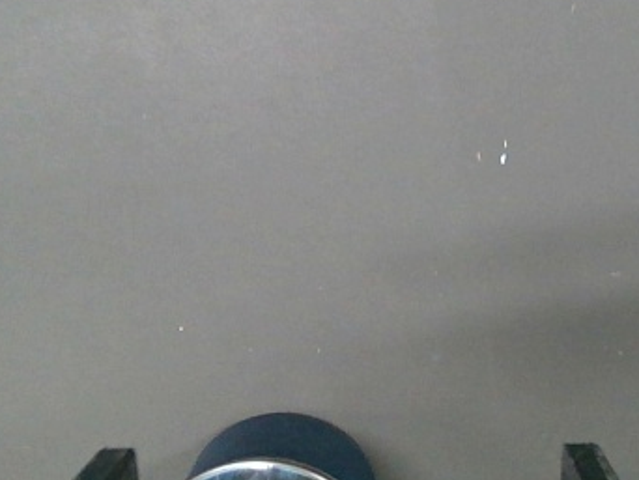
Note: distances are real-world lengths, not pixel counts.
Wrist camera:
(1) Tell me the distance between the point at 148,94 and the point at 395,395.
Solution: 30 cm
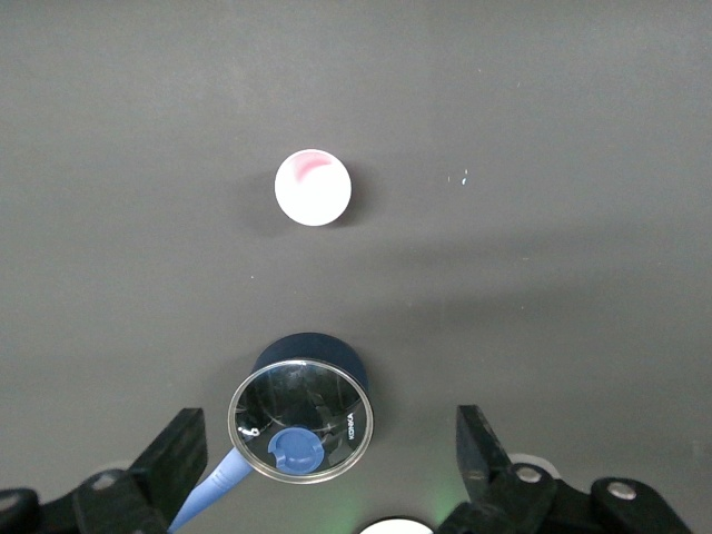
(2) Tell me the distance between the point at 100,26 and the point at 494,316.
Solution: 56 cm
